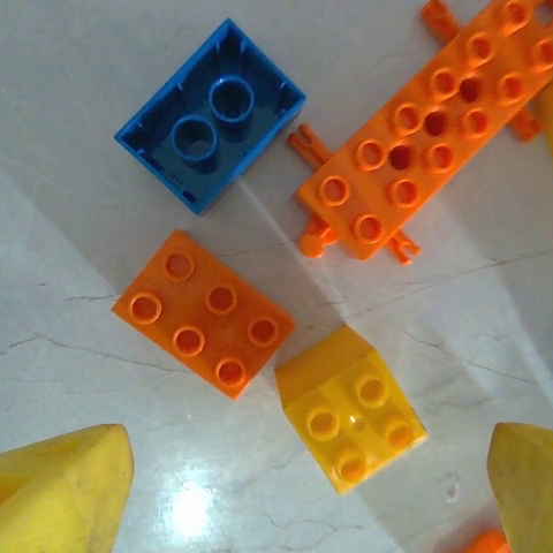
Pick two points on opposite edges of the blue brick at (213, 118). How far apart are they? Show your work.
Actual span ≈ 3.2 cm
Edge pixels: (171, 78), (255, 158)
Span in the image = sqrt((255 - 171)^2 + (158 - 78)^2) = 116 px
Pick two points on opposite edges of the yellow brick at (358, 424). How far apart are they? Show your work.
Actual span ≈ 4.5 cm
Edge pixels: (310, 349), (384, 465)
Span in the image = sqrt((384 - 310)^2 + (465 - 349)^2) = 138 px
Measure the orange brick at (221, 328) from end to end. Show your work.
Actual span ≈ 4.6 cm
Edge pixels: (144, 268), (264, 362)
Span in the image = sqrt((264 - 144)^2 + (362 - 268)^2) = 152 px
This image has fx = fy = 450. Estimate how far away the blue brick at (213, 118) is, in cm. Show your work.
Depth = focal length * actual span / span in the image = 450 * 3.2 / 116 = 12.4 cm
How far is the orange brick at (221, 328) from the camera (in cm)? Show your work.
Depth = focal length * actual span / span in the image = 450 * 4.6 / 152 = 13.6 cm
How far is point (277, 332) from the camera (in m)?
0.138
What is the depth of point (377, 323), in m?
0.167
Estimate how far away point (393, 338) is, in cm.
16.8
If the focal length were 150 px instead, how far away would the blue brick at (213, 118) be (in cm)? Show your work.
Depth = focal length * actual span / span in the image = 150 * 3.2 / 116 = 4.1 cm
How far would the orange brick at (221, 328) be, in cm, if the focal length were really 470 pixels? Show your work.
Depth = focal length * actual span / span in the image = 470 * 4.6 / 152 = 14.2 cm
